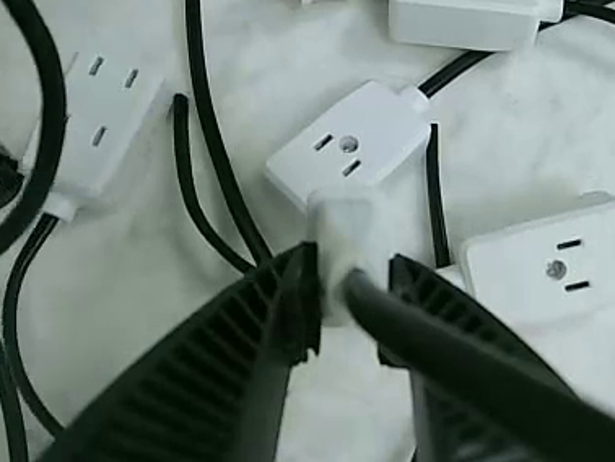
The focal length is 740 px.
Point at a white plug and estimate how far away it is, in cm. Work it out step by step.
Location: (365, 137)
Endpoints: (327, 112), (382, 181)
Span in pixels = √((382 - 327)² + (181 - 112)²) = 88 px
Real span ≈ 2.8 cm
Distance from the camera = focal length · real span / span in pixels = 740 · 2.8 / 88 = 23.5 cm
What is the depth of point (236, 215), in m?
0.227
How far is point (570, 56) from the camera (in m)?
0.257
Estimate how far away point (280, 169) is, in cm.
21.6
